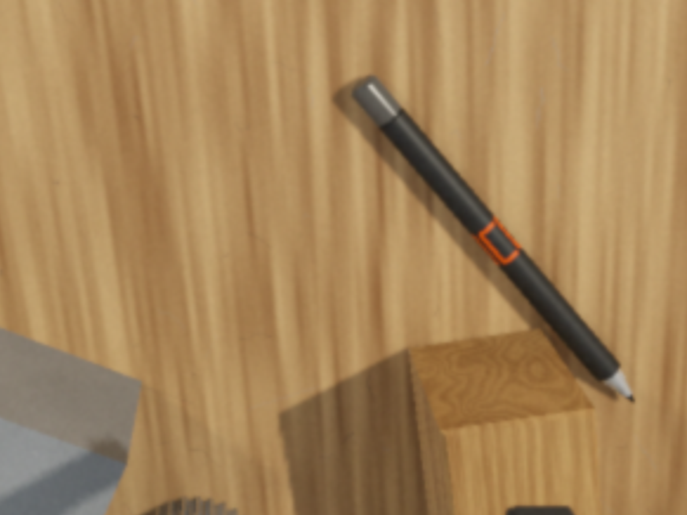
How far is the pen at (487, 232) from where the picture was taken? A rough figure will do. 27 cm
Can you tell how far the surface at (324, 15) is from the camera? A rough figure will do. 25 cm
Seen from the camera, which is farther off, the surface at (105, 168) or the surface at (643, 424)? the surface at (643, 424)
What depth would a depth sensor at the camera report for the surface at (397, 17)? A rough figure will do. 25 cm
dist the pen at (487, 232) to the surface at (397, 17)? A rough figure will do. 6 cm
